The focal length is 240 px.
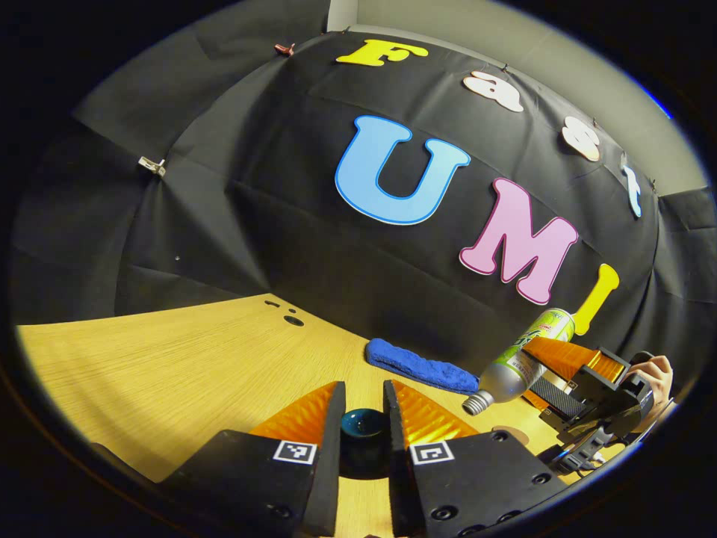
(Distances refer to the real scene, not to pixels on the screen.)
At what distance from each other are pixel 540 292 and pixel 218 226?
1079 millimetres

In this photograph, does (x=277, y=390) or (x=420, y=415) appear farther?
(x=277, y=390)

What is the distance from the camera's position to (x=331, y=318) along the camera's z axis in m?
0.751

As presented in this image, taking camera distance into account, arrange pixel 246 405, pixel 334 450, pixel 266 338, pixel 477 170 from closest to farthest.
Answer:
pixel 334 450
pixel 246 405
pixel 266 338
pixel 477 170

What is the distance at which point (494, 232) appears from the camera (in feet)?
2.129

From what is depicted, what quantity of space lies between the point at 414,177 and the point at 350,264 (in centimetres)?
35.1

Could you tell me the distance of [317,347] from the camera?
525 millimetres

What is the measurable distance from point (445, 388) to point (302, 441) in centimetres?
58.3

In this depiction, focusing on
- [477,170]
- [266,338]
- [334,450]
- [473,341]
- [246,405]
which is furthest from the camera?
[473,341]

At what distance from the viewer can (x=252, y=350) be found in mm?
368

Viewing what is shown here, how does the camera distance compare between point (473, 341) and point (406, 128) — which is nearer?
point (406, 128)

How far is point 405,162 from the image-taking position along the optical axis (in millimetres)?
652

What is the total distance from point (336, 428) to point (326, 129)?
0.819 meters

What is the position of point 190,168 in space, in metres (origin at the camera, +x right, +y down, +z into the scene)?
(-0.500, -0.337, 0.521)

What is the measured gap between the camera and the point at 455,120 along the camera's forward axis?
623 mm

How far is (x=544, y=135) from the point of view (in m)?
0.584

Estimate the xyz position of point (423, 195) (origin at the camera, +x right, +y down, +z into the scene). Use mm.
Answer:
(185, -244, 657)

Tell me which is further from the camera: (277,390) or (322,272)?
(322,272)

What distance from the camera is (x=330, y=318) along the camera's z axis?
751 mm

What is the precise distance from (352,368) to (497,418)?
0.391 meters

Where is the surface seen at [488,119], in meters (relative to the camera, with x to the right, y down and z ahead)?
(0.455, -0.619, 0.608)

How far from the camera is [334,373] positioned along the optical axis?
0.429 meters

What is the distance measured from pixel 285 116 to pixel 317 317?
2.564 feet
